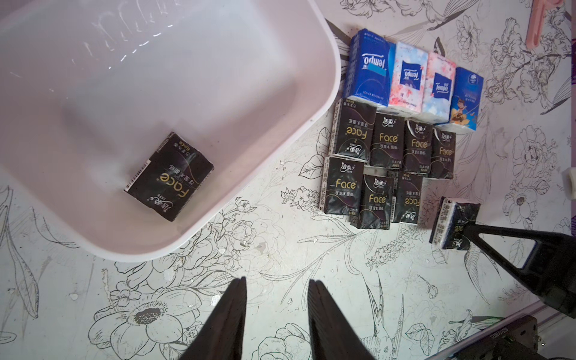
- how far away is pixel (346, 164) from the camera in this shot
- approximately 234 mm
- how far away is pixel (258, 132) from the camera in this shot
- approximately 225 mm
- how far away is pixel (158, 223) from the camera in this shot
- approximately 198 mm
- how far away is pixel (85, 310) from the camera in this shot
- approximately 190 mm
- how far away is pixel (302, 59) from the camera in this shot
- approximately 213 mm
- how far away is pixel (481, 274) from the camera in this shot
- approximately 344 mm
